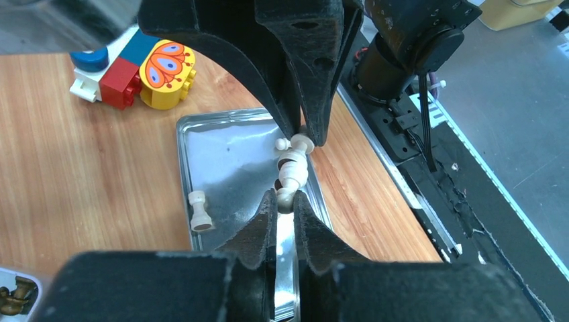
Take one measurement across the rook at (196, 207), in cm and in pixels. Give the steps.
Actual size ≈ 3.5 cm
Endpoints: (192, 191), (203, 230)
Apparent size = √((203 − 192)² + (230 − 191)²) = 41 px
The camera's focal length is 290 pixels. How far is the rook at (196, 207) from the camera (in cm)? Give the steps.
Distance = focal length × actual size / apparent size = 290 × 3.5 / 41 = 24.8 cm
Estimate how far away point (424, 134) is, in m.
0.33
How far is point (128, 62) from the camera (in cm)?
25.4
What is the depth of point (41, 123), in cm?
25.5
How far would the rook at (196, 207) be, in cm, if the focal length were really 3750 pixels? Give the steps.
Distance = focal length × actual size / apparent size = 3750 × 3.5 / 41 = 320.1 cm
